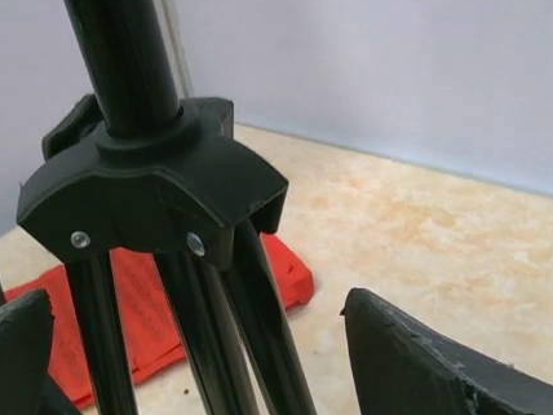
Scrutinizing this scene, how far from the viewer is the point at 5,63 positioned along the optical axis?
705 mm

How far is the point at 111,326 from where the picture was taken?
14.6cm

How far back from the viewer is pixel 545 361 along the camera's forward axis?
450 millimetres

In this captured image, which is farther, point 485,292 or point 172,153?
point 485,292

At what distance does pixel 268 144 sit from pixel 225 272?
0.681m

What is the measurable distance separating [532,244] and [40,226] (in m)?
0.528

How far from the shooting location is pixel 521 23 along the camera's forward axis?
0.584 m

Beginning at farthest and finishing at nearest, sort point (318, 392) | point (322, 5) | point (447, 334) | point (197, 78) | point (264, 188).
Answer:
point (197, 78) → point (322, 5) → point (447, 334) → point (318, 392) → point (264, 188)

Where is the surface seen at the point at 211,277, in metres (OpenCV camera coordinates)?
(-0.018, 0.018, 0.147)

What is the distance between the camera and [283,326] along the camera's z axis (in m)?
0.146

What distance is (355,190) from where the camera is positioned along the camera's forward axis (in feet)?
2.223

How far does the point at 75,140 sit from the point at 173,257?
0.047 metres

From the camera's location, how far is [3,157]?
0.735 meters

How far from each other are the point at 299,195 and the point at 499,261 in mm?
238

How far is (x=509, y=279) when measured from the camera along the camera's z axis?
0.528 metres

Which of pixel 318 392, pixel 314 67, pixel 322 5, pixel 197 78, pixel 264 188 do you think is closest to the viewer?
pixel 264 188

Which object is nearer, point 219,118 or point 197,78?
point 219,118

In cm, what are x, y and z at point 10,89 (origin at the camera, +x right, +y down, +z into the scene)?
(-35.8, -15.9, 72.0)

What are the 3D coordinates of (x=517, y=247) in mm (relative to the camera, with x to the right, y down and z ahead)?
(228, 39, 561)

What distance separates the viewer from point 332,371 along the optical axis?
1.526ft

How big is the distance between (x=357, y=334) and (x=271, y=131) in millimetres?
721

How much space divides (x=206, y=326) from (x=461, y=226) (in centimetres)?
49.0

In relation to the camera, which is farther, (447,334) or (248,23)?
(248,23)
